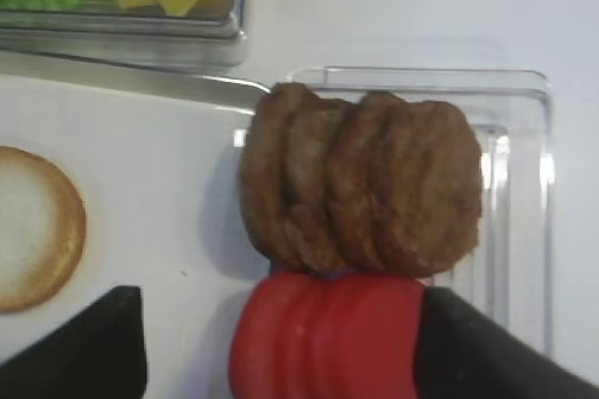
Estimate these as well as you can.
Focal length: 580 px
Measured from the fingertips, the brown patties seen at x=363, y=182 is 0.16 metres away.
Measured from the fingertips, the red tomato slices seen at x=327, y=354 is 0.16 metres away.
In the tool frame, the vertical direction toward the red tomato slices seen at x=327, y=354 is down.
